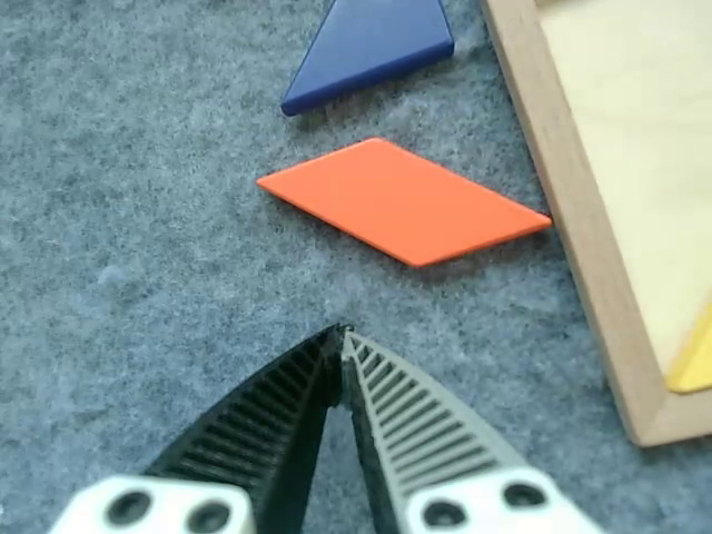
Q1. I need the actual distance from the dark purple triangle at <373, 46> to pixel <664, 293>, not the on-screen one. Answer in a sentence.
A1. It's about 9.3 cm.

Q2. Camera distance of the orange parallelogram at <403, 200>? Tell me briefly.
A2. 12.4 cm.

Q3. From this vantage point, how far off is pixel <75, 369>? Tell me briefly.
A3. Estimated at 14.6 cm.

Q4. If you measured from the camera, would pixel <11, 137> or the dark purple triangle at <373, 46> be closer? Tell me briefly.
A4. Looks like the dark purple triangle at <373, 46>.

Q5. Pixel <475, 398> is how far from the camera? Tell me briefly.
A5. Looks like 12.8 cm.

